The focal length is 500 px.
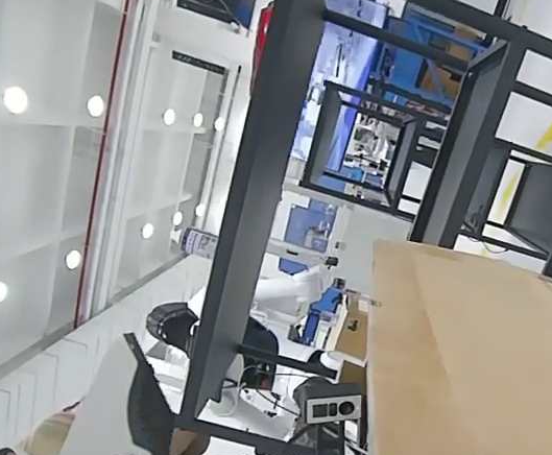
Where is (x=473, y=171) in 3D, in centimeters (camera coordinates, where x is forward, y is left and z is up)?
(74.3, -28.9, 8.0)

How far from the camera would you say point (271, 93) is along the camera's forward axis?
79.2cm

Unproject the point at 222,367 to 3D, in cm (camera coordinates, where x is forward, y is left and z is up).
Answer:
(98.0, 10.6, -27.4)

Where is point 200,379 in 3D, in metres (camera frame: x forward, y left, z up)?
(0.843, 0.124, -0.253)

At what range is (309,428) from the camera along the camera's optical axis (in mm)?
517

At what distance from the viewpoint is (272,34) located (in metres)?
0.750

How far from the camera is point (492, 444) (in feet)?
0.392

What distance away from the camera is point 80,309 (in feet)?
19.896

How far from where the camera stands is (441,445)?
11.9 cm

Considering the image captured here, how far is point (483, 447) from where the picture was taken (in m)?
0.118

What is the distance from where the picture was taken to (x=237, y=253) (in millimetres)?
851

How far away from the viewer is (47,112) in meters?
5.477
